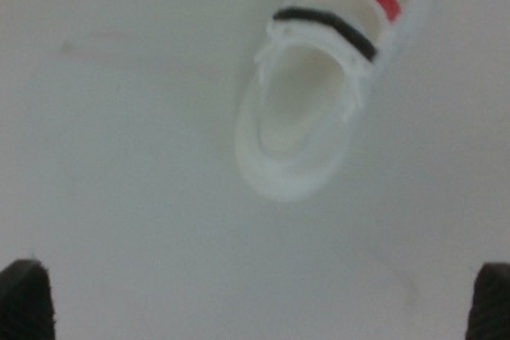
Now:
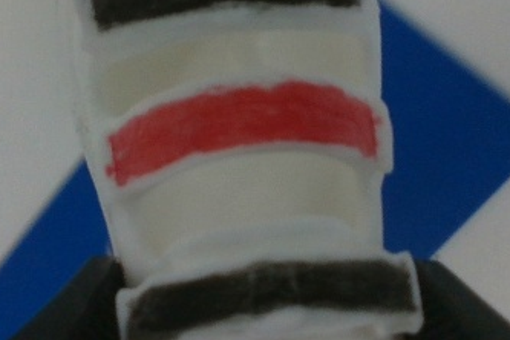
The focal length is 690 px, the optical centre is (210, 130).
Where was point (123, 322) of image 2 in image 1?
on the gripper
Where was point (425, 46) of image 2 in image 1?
out of view
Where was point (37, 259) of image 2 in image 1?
out of view
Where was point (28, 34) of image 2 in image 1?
out of view
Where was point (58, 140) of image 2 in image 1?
out of view
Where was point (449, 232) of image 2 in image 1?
out of view
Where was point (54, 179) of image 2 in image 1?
out of view
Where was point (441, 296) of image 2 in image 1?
on the gripper
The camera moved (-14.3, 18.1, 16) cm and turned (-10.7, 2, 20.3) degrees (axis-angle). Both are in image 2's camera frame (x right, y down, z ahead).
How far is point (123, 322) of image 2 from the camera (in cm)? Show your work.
Same point in image 1: it moves with the camera, so can't triangulate
Estimated depth ≈ 9.1 cm
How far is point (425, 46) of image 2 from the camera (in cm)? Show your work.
Same point in image 1: out of view, so can't triangulate
Estimated depth ≈ 18.1 cm
